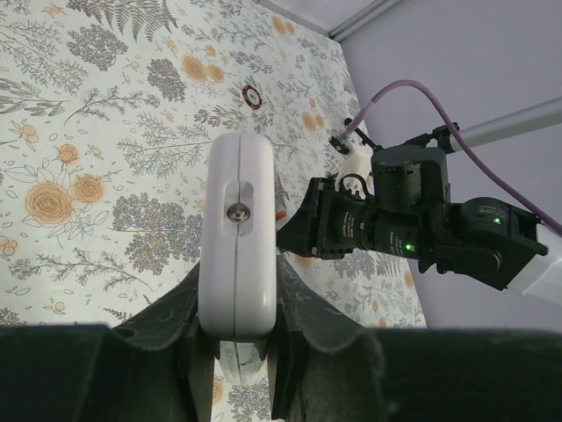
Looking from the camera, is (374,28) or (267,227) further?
(374,28)

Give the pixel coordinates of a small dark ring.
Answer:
(253, 97)

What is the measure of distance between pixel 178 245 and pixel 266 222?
349mm

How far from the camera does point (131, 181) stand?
0.397 metres

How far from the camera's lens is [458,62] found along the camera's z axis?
80.7 centimetres

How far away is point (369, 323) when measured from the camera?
0.679m

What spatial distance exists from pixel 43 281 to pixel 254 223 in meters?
0.297

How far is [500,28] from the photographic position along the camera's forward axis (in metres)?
0.758

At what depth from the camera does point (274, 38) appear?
2.327ft

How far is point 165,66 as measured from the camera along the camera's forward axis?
18.97 inches

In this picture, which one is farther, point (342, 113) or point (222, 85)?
point (342, 113)

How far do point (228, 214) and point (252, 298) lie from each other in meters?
0.021

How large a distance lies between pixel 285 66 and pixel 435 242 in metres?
0.465

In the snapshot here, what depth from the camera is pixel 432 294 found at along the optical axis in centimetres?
86.6

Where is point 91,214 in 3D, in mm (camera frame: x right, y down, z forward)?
(-185, 4, 354)

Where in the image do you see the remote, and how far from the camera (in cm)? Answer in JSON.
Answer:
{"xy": [236, 237], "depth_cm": 9.0}

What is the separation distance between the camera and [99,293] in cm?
33.9

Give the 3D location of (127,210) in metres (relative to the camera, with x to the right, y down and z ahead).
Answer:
(-0.161, 0.000, 0.384)

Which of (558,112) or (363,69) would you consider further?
(363,69)
